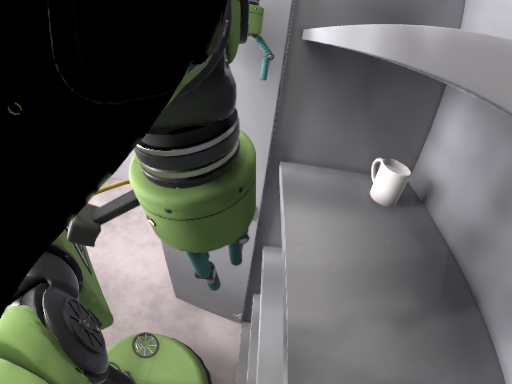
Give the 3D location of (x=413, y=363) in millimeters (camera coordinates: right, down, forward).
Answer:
(231, 251, 249)

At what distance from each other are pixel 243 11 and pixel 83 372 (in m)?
0.24

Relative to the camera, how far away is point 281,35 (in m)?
0.46

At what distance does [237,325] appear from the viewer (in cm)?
132.1

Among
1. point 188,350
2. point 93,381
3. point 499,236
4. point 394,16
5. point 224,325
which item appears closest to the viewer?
point 93,381

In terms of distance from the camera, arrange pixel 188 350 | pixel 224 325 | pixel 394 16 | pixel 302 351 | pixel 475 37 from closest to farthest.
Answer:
pixel 475 37 → pixel 302 351 → pixel 394 16 → pixel 188 350 → pixel 224 325

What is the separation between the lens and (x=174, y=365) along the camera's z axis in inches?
34.76

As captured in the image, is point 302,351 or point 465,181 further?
point 465,181

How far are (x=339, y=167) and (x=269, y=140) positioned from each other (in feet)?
0.71

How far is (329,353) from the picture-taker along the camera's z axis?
272 millimetres

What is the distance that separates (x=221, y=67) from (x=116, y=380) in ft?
3.20

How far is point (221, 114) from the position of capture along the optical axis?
0.11 metres

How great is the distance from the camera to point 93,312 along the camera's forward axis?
0.25 metres

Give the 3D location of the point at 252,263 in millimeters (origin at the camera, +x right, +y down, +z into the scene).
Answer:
(-14, 279, 940)

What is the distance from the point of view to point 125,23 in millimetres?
64

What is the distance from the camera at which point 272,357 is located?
0.55 metres

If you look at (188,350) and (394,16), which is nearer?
(394,16)

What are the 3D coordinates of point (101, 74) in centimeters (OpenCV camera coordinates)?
(-5.7, -4.3, 7.2)

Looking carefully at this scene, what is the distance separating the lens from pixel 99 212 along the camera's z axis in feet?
0.49

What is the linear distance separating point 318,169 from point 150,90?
0.62 m

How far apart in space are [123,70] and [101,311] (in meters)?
0.32

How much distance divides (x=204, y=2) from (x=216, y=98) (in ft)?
0.16

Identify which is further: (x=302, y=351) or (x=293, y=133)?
(x=293, y=133)
